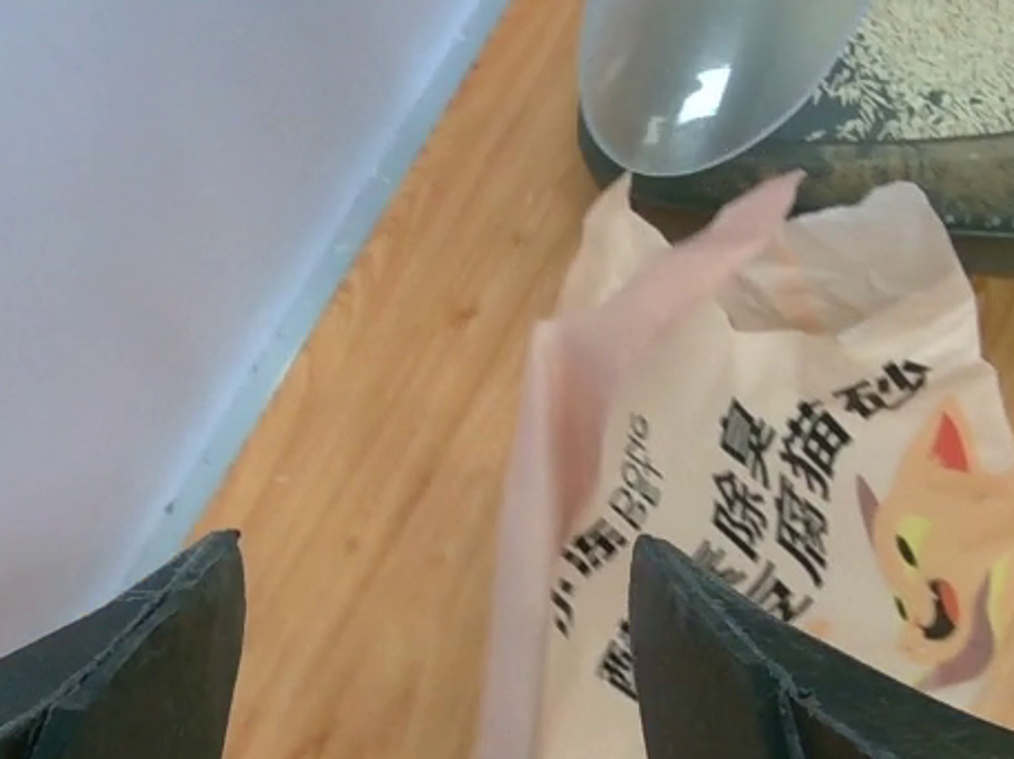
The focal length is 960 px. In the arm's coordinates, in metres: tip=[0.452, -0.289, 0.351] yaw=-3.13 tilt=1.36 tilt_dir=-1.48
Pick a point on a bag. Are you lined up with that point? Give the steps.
Bag: at (762, 418)
Going straight down, the gripper lands at: (599, 704)
Gap right in the image: about 0.052 m
Gap up in the image: about 0.087 m
Image right, in the arm's axes = (cos(yaw), sin(yaw)) = (cos(-3.13), sin(-3.13)) = (-1.000, -0.012)
Image up, in the arm's axes = (-sin(yaw), cos(yaw)) = (0.012, -1.000)
Move = gap right * image right + gap up * image up = 0.052 * (-1.000, -0.012) + 0.087 * (0.012, -1.000) = (-0.051, -0.088) m
New position = tip + move = (0.452, -0.289) + (-0.051, -0.088) = (0.401, -0.377) m
Distance to move = sqrt((-0.051)^2 + (-0.088)^2) = 0.102 m
Lined up (within 0.02 m)? 0.102 >= 0.02, so no
